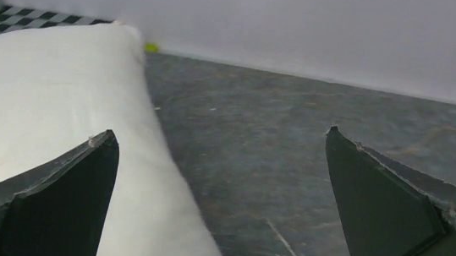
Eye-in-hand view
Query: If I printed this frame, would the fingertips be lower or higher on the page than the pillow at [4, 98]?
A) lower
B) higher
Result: A)
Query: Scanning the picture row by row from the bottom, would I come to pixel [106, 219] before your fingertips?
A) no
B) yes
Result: B)
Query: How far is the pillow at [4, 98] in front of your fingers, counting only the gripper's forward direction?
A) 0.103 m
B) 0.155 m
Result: B)
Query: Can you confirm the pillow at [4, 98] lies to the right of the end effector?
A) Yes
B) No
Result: B)
